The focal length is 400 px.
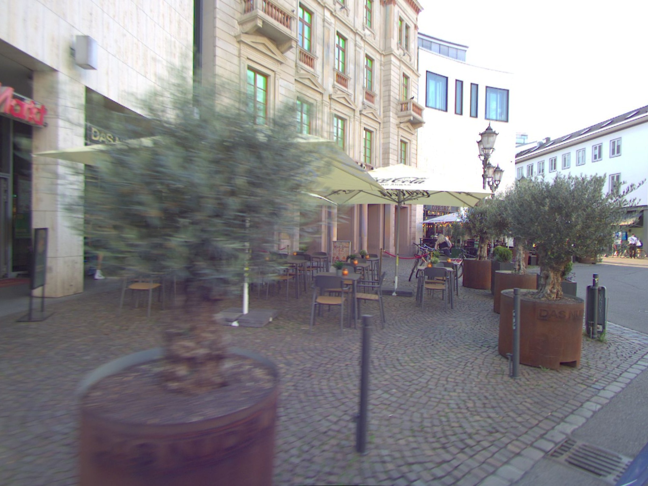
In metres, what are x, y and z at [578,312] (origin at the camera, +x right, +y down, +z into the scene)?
(4.98, 1.30, 7.63)

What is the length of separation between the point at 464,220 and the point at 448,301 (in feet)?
11.0

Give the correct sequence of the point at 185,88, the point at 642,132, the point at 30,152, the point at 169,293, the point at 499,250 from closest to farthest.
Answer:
1. the point at 30,152
2. the point at 185,88
3. the point at 169,293
4. the point at 499,250
5. the point at 642,132

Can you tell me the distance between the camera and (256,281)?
10.7 metres

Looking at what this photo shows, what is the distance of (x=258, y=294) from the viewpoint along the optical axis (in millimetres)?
8968

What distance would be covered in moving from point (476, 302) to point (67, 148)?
8.15 metres

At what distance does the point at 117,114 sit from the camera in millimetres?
1737

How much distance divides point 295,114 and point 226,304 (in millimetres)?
6334

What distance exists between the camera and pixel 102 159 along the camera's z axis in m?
1.61

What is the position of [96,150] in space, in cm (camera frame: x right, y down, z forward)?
(-103, -40, 187)

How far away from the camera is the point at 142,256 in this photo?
5.86 ft

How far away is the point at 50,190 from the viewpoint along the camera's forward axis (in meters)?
1.51

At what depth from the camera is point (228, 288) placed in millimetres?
9795

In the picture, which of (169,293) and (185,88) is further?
(169,293)

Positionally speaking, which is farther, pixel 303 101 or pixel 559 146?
pixel 559 146

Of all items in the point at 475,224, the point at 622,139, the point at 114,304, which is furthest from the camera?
the point at 622,139

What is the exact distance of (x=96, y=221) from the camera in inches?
66.0

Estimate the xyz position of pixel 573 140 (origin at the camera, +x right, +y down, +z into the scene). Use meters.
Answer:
(26.08, -10.27, 40.72)

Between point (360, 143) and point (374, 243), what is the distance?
22.0 metres

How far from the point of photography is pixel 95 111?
1.81 m

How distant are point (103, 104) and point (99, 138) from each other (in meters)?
0.35

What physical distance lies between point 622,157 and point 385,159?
25.4 meters

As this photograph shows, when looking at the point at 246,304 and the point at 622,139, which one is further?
the point at 622,139
